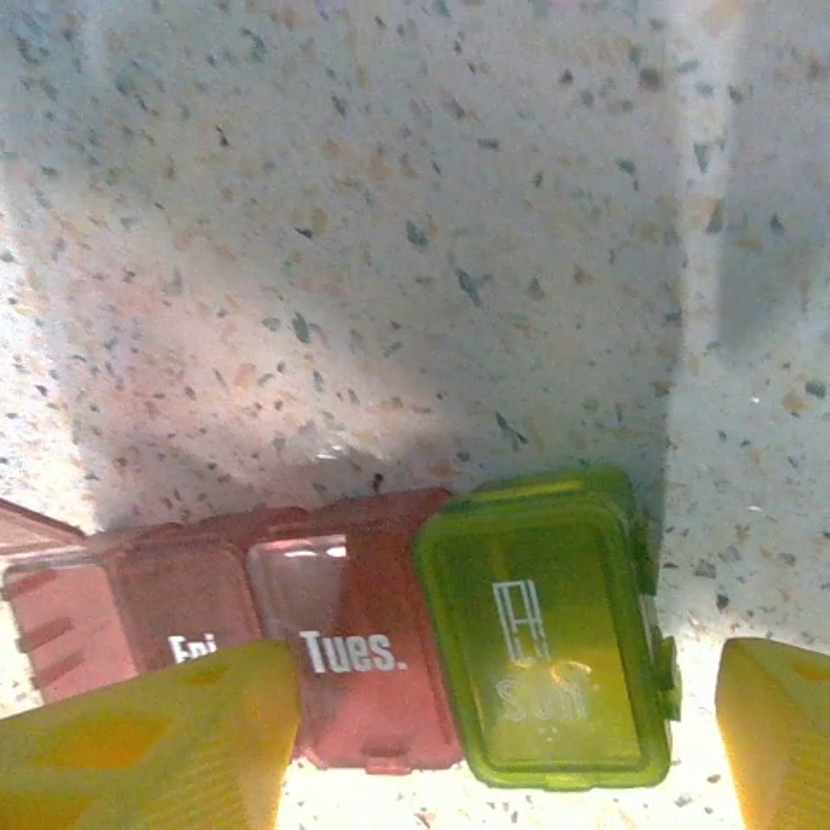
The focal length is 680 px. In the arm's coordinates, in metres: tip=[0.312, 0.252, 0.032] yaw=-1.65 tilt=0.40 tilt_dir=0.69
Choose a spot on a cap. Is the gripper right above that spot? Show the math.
Cap: pixel (536, 569)
Where the gripper would land: (505, 673)
Offset right in the picture ≈ 0.005 m
Offset up in the picture ≈ 0.016 m
Picture right, in the arm's axes = (cos(yaw), sin(yaw)) = (cos(-1.65), sin(-1.65)) = (-0.079, -0.997)
Picture up, in the arm's axes = (-sin(yaw), cos(yaw)) = (0.997, -0.079)
Move = offset right × picture right + offset up × picture up = 0.005 × (-0.079, -0.997) + 0.016 × (0.997, -0.079) = (0.016, -0.006) m
New position = tip + move = (0.312, 0.252) + (0.016, -0.006) = (0.328, 0.246) m
Length of the move = √(0.016² + (-0.006)²) = 0.017 m
Lined up (within 0.02 m)? 0.017 < 0.02, so yes
